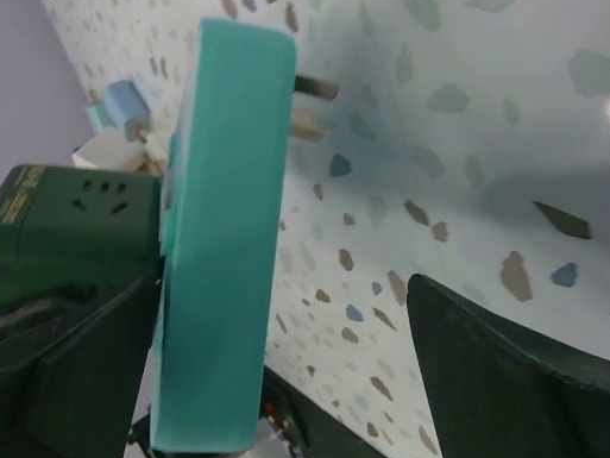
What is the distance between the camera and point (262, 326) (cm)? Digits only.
13.7

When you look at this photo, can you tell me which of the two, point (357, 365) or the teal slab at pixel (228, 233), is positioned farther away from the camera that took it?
point (357, 365)

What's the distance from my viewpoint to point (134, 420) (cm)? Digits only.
55.5

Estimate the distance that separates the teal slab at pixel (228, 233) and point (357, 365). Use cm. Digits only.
21.3

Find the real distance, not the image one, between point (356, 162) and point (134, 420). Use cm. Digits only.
48.8

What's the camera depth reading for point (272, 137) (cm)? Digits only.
13.5

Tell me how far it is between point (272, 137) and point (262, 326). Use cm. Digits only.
5.5

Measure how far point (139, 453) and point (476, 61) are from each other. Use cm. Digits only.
49.4

